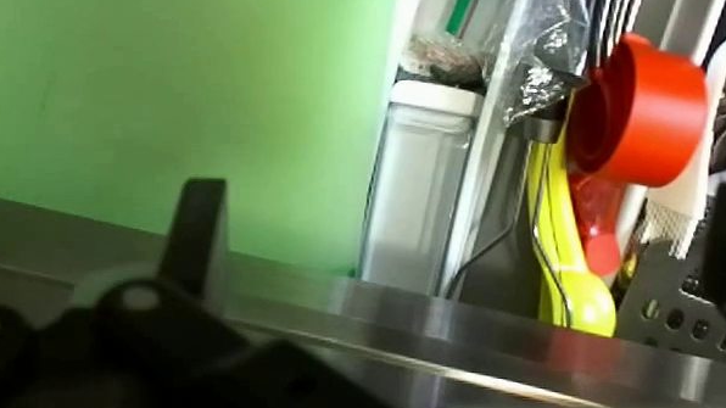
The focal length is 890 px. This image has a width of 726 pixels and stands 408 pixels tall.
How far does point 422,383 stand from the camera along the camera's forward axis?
0.367 metres

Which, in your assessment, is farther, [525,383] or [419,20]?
[419,20]

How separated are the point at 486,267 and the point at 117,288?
548 millimetres

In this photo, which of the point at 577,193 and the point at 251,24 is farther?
the point at 577,193

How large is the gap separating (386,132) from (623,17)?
6.66 inches

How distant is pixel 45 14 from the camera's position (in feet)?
1.849

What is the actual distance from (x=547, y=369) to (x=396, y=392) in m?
0.082

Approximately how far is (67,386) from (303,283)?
0.324 m

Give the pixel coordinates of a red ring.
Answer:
(654,115)

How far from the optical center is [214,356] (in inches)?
3.95

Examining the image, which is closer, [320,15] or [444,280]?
[320,15]

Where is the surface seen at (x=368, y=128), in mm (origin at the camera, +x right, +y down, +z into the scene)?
(3, -51, 597)

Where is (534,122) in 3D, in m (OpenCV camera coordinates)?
(0.109, -0.053, 0.584)

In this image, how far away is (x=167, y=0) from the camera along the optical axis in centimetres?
55.8

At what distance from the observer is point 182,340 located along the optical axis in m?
0.108

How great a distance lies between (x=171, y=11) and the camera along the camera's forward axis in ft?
1.840

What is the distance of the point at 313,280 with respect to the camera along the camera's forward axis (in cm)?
44.0

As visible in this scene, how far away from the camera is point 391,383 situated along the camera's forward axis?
36.1cm
